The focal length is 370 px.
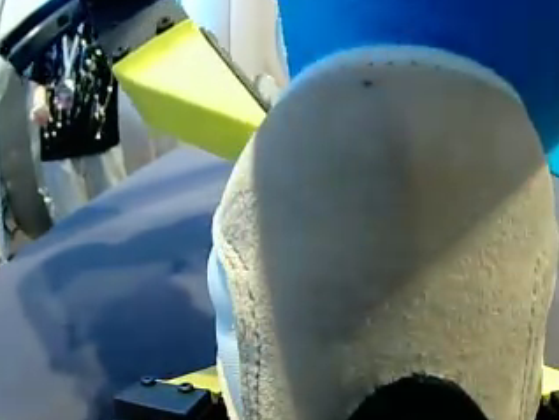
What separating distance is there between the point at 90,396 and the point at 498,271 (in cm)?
18.1

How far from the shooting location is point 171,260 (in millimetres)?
276

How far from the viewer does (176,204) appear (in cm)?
40.8

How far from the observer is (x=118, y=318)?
0.683 ft

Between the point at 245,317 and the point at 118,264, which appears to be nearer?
the point at 245,317

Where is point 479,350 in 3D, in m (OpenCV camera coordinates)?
(0.030, 0.022, 0.048)

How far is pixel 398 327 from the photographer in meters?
0.049

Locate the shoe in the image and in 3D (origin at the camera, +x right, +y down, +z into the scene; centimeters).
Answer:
(385,250), at (1.4, 0.6, 4.9)

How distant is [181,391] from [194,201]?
34.8 centimetres

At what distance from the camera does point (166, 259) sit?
0.280 meters

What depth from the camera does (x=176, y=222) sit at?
14.02 inches

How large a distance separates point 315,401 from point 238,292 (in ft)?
0.069

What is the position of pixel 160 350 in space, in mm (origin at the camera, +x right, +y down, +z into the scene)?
(-66, 70, 178)

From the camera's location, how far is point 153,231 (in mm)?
342

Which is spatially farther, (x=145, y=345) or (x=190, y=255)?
(x=190, y=255)

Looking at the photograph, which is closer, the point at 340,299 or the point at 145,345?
the point at 340,299

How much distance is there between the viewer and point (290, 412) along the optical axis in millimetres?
54

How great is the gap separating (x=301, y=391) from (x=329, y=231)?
0.026 metres
